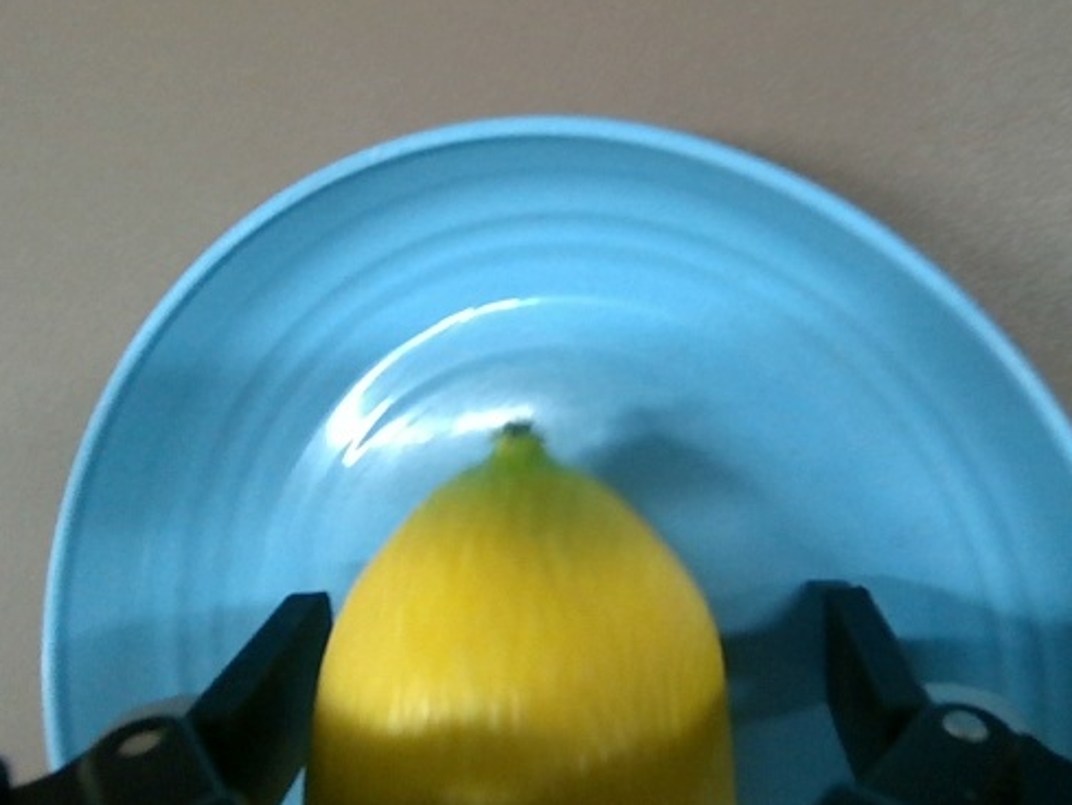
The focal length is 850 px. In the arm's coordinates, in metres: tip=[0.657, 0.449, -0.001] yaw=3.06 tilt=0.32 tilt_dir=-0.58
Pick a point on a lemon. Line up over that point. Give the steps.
Lemon: at (525, 661)
Spot straight below the gripper: (583, 601)
Error right in the picture ~ 0.010 m, after correcting for the viewing angle (in raw pixels, the point is left of the landing spot)
Error up in the picture ~ 0.010 m, after correcting for the viewing angle (in raw pixels, the point is below the landing spot)
Picture right, in the arm's axes = (cos(yaw), sin(yaw)) = (cos(3.06), sin(3.06)) = (-0.997, 0.082)
Picture up, in the arm's axes = (-sin(yaw), cos(yaw)) = (-0.082, -0.997)
Move = error right * picture right + error up * picture up = 0.010 * (-0.997, 0.082) + 0.010 * (-0.082, -0.997) = (-0.011, -0.009) m
Goal = tip + move = (0.657, 0.449) + (-0.011, -0.009) = (0.646, 0.440) m
Length of the move = sqrt((-0.011)**2 + (-0.009)**2) = 0.014 m
Lined up to begin with (within 0.02 m)? 0.014 < 0.02, so yes
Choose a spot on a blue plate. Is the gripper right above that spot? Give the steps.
Blue plate: at (717, 338)
Spot straight below the gripper: (583, 601)
Error right in the picture ~ 0.029 m
Error up in the picture ~ 0.051 m
Picture right, in the arm's axes = (cos(yaw), sin(yaw)) = (cos(3.06), sin(3.06)) = (-0.997, 0.082)
Picture up, in the arm's axes = (-sin(yaw), cos(yaw)) = (-0.082, -0.997)
Move = error right * picture right + error up * picture up = 0.029 * (-0.997, 0.082) + 0.051 * (-0.082, -0.997) = (-0.033, -0.048) m
Goal = tip + move = (0.657, 0.449) + (-0.033, -0.048) = (0.624, 0.401) m
Length of the move = sqrt((-0.033)**2 + (-0.048)**2) = 0.058 m
Lined up (within 0.02 m)? 0.058 >= 0.02, so no
